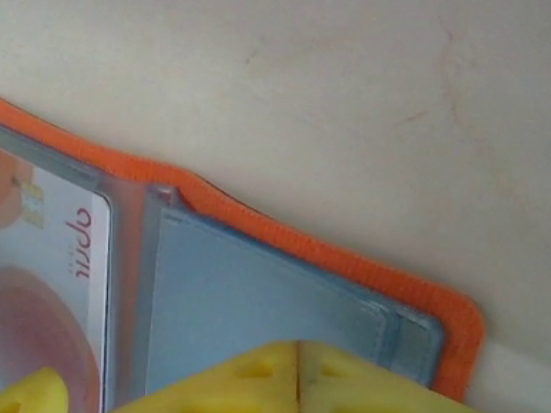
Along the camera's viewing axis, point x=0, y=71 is 153mm out.
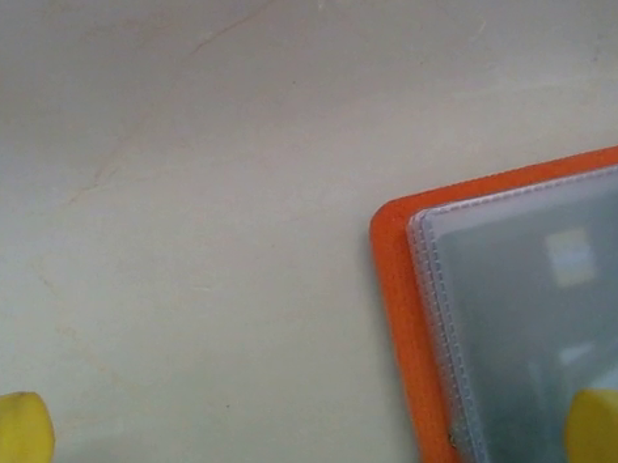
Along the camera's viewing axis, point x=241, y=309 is 117mm out.
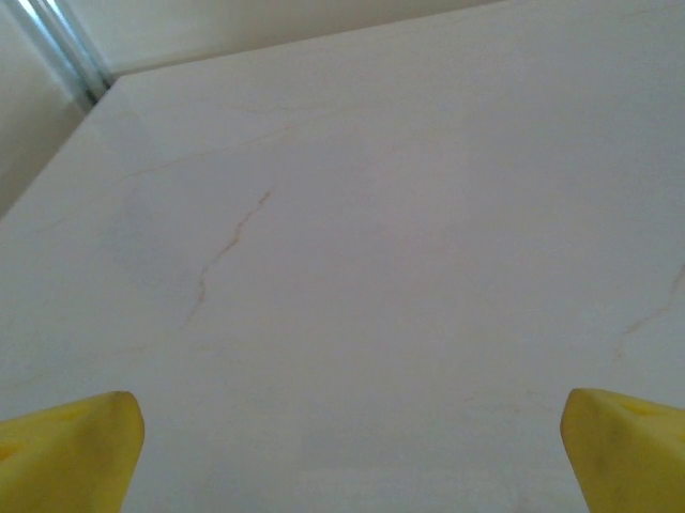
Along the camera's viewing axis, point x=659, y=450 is 66mm out.
